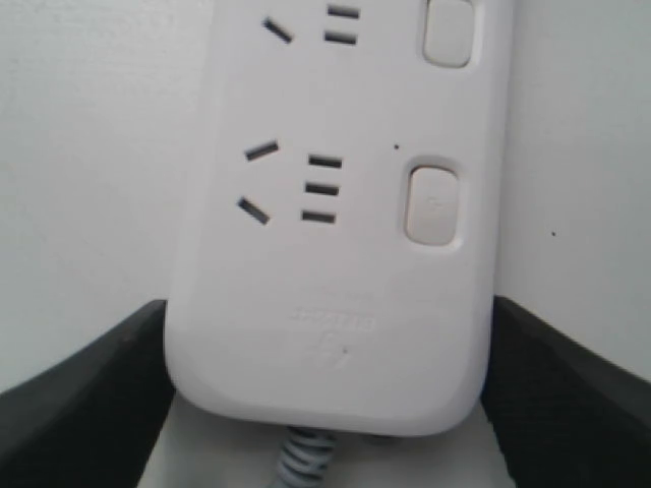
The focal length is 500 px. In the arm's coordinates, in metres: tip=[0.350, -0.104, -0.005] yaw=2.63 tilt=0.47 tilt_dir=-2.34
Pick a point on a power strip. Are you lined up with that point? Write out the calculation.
Power strip: at (336, 254)
Where the gripper would land: (330, 354)
Gap right in the picture ~ -0.002 m
Gap up in the picture ~ 0.023 m
Picture right, in the arm's axes = (cos(yaw), sin(yaw)) = (cos(2.63), sin(2.63)) = (-0.872, 0.490)
Picture up, in the arm's axes = (-sin(yaw), cos(yaw)) = (-0.490, -0.872)
Move = gap right * picture right + gap up * picture up = -0.002 * (-0.872, 0.490) + 0.023 * (-0.490, -0.872) = (-0.010, -0.021) m
Goal = tip + move = (0.350, -0.104) + (-0.010, -0.021) = (0.340, -0.125) m
Length of the move = sqrt((-0.010)**2 + (-0.021)**2) = 0.023 m
Lined up (within 0.02 m)? 0.023 >= 0.02, so no
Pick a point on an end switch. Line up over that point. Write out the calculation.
End switch: at (432, 203)
Where the gripper would land: (330, 354)
Gap right in the picture ~ 0.020 m
Gap up in the picture ~ 0.034 m
Picture right, in the arm's axes = (cos(yaw), sin(yaw)) = (cos(2.63), sin(2.63)) = (-0.872, 0.490)
Picture up, in the arm's axes = (-sin(yaw), cos(yaw)) = (-0.490, -0.872)
Move = gap right * picture right + gap up * picture up = 0.020 * (-0.872, 0.490) + 0.034 * (-0.490, -0.872) = (-0.034, -0.020) m
Goal = tip + move = (0.350, -0.104) + (-0.034, -0.020) = (0.316, -0.124) m
Length of the move = sqrt((-0.034)**2 + (-0.020)**2) = 0.039 m
Lined up already (within 0.02 m)? 0.039 >= 0.02, so no
